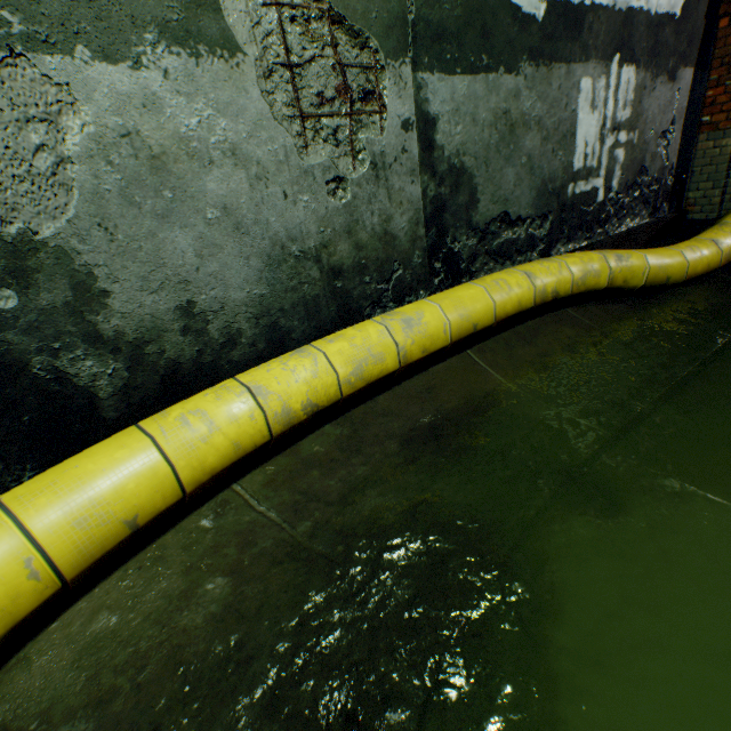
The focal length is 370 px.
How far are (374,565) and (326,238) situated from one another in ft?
6.20

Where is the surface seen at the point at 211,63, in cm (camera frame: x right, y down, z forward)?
(-73, -143, 173)

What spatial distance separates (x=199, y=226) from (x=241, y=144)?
49 centimetres

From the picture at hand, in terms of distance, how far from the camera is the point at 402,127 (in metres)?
2.47

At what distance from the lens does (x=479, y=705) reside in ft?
4.07

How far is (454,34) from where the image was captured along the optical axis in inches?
97.4

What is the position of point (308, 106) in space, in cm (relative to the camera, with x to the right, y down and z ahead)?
(-32, -148, 209)

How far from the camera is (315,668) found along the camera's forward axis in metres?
1.29

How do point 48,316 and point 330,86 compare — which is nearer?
point 48,316

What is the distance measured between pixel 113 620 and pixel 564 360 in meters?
3.09

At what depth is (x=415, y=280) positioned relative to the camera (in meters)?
2.90

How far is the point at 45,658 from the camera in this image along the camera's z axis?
4.08 ft

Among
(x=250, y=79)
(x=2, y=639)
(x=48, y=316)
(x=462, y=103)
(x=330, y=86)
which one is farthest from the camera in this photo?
(x=462, y=103)

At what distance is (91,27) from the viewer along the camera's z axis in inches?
56.1

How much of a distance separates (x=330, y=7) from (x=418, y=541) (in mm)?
2823

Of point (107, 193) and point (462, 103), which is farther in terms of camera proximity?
point (462, 103)

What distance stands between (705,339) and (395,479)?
282 centimetres

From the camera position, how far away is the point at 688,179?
4.89 meters

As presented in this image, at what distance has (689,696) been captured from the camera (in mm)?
1172

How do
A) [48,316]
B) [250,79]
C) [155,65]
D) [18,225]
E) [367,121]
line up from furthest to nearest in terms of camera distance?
[367,121] > [250,79] > [155,65] > [48,316] > [18,225]

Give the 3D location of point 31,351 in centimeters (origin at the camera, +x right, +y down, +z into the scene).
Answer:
(-132, -6, 144)

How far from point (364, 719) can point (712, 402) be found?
9.07ft
